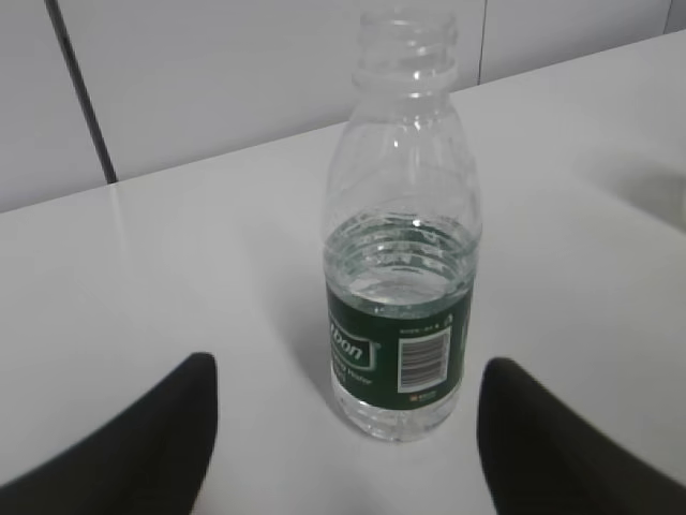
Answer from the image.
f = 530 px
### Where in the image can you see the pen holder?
not visible

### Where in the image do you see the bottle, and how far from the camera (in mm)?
(402, 311), 185 mm

